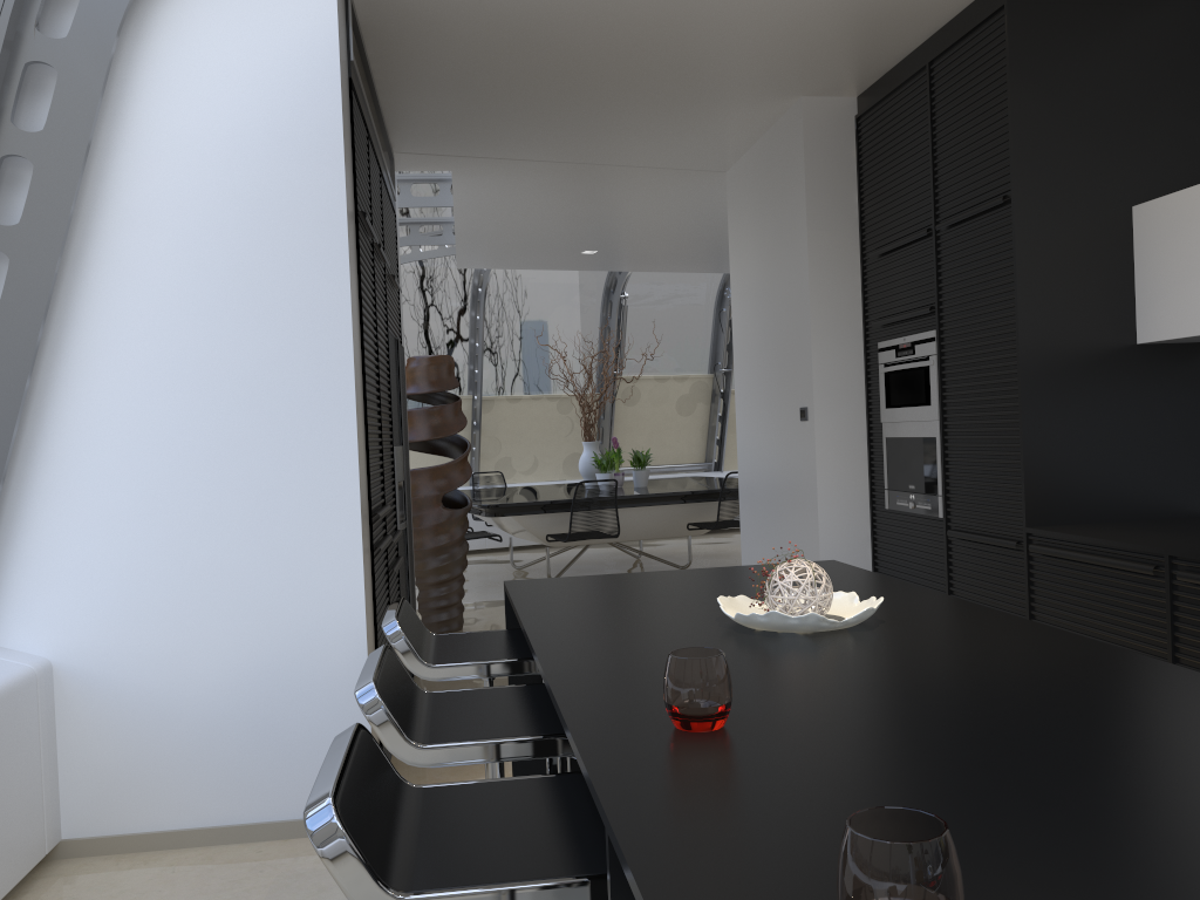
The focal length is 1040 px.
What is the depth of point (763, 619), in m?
2.17
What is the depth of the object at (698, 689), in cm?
146.1
